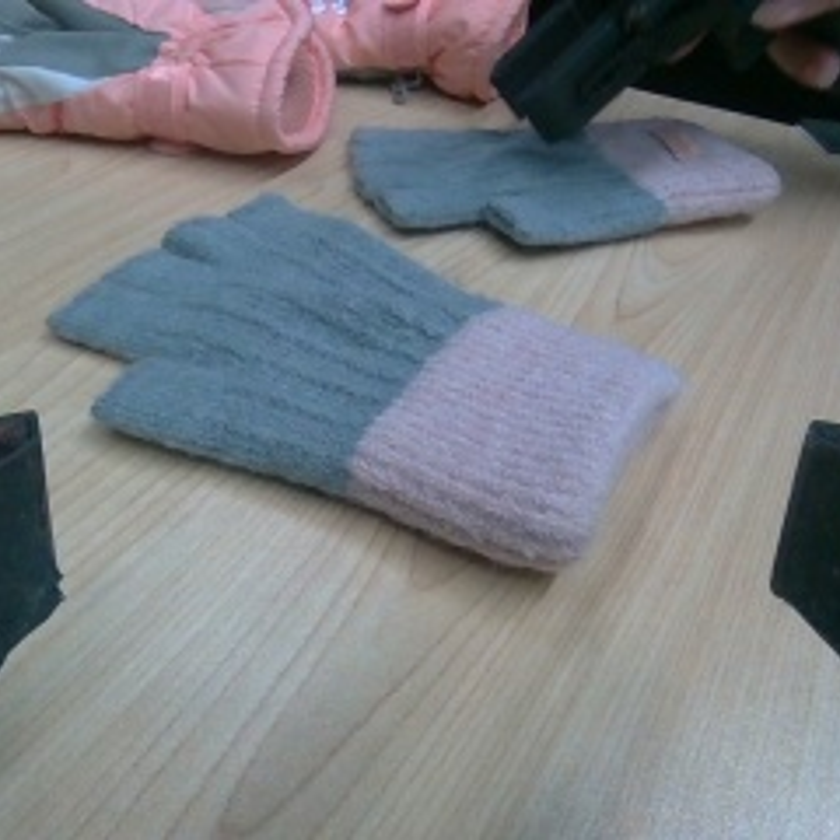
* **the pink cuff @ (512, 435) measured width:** 0.052 metres
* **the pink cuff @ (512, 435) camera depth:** 0.165 metres
